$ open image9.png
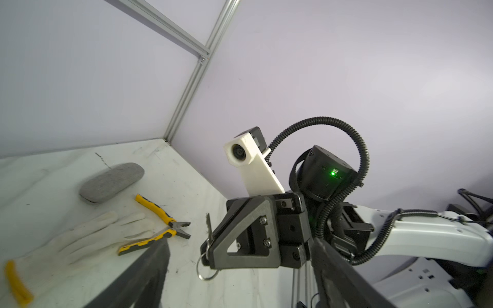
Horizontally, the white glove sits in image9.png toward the left.
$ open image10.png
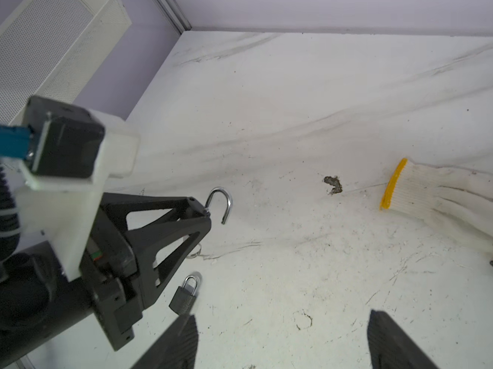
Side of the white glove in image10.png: right.
